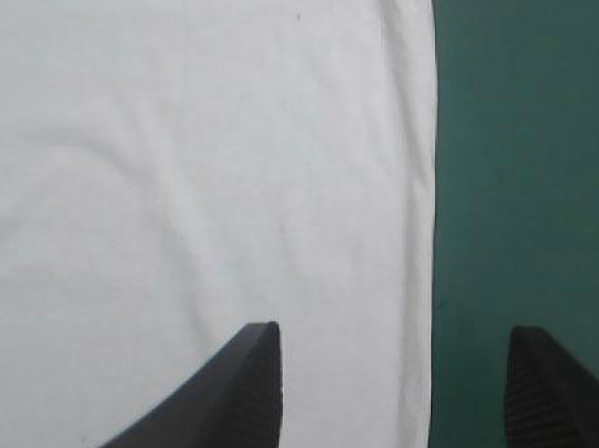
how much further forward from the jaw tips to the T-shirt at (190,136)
about 257 mm
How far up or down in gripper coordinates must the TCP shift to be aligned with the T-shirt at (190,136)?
down by 26 mm
